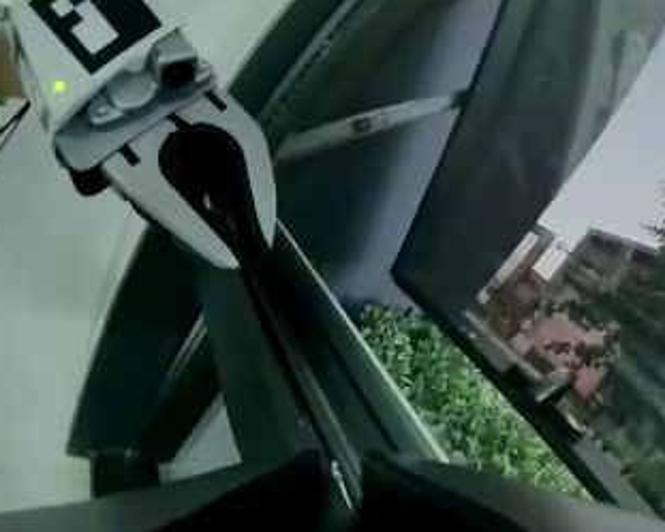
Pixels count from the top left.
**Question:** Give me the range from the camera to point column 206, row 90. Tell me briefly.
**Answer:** It's roughly 18.5 cm from the lens.

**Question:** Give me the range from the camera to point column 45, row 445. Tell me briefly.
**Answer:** It's roughly 52.5 cm from the lens.

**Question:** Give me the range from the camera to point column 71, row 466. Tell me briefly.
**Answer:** It's roughly 53.7 cm from the lens.

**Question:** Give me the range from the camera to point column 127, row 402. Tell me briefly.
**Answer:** It's roughly 53.8 cm from the lens.

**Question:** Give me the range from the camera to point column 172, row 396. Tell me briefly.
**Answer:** It's roughly 56.2 cm from the lens.

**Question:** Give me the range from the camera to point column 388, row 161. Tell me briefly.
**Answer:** It's roughly 53.4 cm from the lens.

